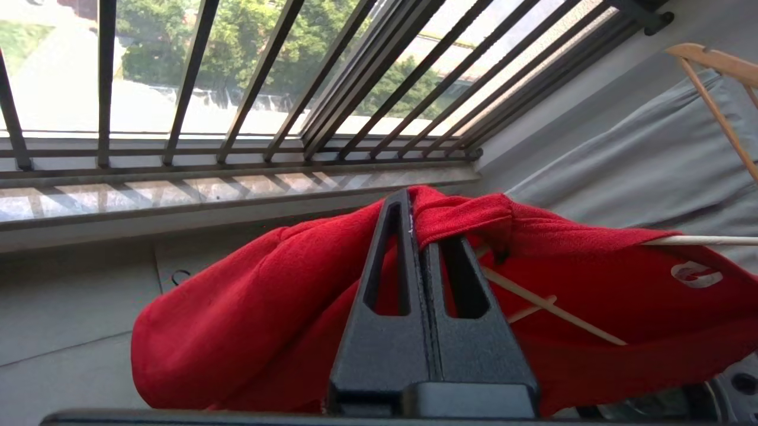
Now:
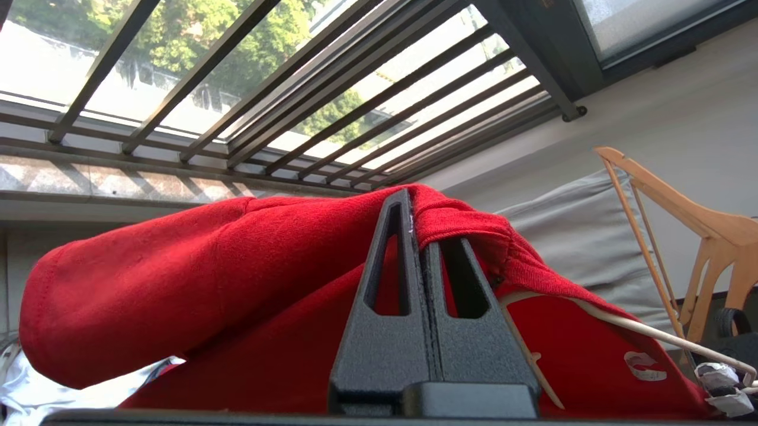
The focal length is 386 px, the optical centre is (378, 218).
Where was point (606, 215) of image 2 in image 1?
[699, 129]
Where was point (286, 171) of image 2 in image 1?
[358, 153]
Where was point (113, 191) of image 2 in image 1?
[217, 197]
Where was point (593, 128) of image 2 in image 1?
[686, 34]
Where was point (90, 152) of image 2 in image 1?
[194, 167]
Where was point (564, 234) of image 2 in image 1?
[649, 160]
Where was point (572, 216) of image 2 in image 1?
[657, 138]
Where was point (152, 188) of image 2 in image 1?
[246, 189]
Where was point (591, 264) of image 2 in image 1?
[687, 187]
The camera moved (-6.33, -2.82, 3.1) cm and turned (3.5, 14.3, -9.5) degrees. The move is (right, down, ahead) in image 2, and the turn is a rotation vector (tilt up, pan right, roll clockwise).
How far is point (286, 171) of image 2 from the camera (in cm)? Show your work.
Same point in image 1: (358, 153)
Lens distortion: small
Corrected for the turn = (358, 153) rotated by (-3.5, -14.3, 9.5) degrees = (269, 164)
Disparity in x = 269 − 286 = -17 px
Pixels from centre = 269 − 378 = -109 px
Depth = (focal length × move right − pixels from centre × move ahead) / disparity = (386 × (-6.33) − (-109) × 3.1) / (-17) = (-2443.38 − (-337.9)) / (-17) = -2105.48 / (-17) = 123.9 cm
